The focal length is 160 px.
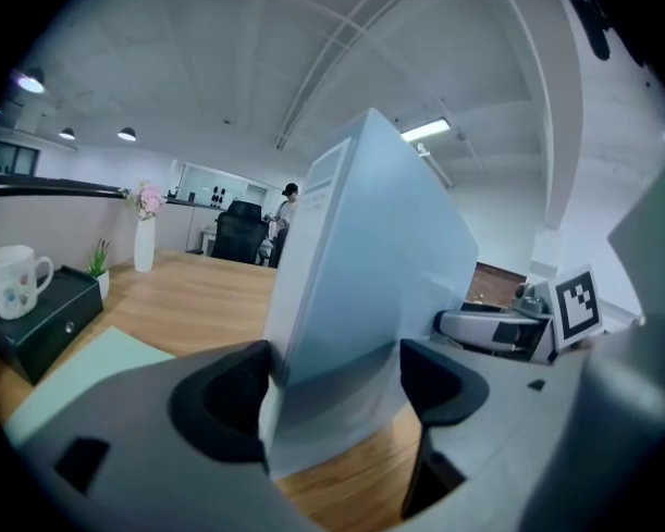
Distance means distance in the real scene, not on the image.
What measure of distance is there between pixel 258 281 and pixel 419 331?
705 mm

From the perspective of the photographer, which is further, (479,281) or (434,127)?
(479,281)

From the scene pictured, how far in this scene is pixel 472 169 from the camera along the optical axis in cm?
222.5

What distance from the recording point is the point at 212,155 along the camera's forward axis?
149.33 inches

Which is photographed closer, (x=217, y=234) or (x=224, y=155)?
(x=217, y=234)

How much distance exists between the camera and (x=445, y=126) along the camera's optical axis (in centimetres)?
139.4

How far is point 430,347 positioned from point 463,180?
12.568 feet

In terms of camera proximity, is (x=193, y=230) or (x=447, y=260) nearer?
(x=447, y=260)

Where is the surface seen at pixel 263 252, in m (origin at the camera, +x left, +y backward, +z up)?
(0.637, -1.457, 0.119)

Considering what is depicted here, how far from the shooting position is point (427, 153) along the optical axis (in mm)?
1982

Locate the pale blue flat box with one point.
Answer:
(361,281)

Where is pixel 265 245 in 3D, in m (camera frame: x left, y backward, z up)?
(0.747, -1.735, 0.227)

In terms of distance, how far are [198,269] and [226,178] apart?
5.90 m

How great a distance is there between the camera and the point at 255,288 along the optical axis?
61.7 cm

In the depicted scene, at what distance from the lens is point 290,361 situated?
0.201ft

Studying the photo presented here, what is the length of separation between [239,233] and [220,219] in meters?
0.24

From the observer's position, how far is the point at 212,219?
68.39 inches

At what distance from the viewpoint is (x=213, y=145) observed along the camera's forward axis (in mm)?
3658
